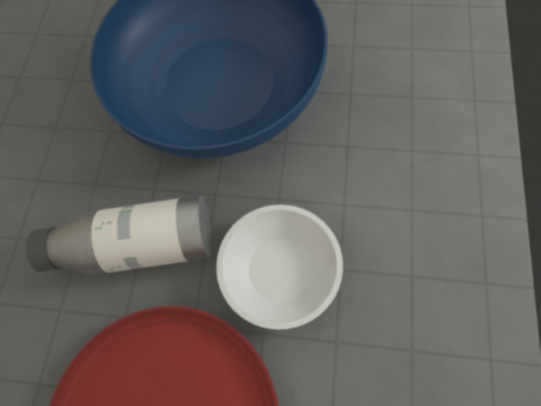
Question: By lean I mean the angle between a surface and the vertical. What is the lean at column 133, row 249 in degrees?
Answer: 47

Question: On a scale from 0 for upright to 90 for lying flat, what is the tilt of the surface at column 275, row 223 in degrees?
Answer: 43

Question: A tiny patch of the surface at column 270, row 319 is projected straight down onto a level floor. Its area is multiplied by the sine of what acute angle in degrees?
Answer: 37

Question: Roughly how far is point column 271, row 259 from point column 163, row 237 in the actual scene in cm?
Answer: 7.8

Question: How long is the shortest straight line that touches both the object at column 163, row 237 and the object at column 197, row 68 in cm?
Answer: 2.7

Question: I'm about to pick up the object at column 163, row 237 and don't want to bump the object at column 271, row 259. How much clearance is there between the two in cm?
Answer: 0.7

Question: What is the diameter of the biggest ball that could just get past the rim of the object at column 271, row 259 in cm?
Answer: 7.7

